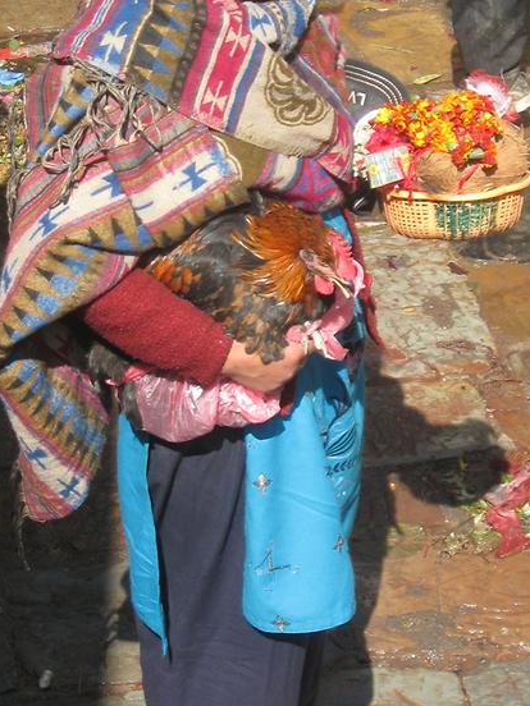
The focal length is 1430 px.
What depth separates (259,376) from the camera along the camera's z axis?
240 centimetres

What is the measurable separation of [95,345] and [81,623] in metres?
1.31

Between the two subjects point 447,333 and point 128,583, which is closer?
point 128,583

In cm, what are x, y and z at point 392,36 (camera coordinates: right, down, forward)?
(57, -141, 632)

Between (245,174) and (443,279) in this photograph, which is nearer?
(245,174)

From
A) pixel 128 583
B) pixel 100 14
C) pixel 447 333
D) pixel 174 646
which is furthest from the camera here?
pixel 447 333

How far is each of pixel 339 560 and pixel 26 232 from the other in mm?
844

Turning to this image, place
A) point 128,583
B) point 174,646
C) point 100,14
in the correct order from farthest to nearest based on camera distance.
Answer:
point 128,583 > point 174,646 > point 100,14

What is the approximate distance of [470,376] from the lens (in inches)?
175

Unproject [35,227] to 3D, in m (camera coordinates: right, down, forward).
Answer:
(-0.37, -0.21, 2.32)

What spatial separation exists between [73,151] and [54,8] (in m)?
4.41

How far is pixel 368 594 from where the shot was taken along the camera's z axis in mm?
3751

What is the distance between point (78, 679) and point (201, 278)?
152 cm

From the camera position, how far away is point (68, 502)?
2.67m

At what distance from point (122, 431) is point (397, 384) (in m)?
1.85

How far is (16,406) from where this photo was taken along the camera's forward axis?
8.20 ft

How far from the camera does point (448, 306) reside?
4737mm

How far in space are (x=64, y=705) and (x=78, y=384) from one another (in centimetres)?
118

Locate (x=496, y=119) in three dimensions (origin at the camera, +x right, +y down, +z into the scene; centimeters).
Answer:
(65, -66, 401)

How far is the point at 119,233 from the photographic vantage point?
2283mm

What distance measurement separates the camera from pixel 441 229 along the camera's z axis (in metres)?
3.95

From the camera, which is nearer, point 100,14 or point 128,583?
point 100,14

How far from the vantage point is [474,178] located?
3.94 m
